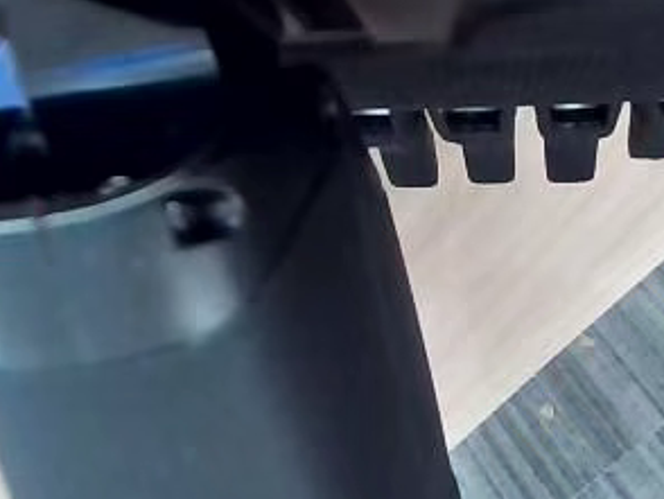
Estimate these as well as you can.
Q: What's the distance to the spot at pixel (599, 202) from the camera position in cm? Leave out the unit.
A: 58.1
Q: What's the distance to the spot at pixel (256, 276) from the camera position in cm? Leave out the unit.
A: 5.3
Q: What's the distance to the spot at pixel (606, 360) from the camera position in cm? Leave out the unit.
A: 60.9
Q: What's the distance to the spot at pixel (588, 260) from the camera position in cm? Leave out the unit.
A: 58.2
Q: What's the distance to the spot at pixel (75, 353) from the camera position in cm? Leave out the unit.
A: 5.1
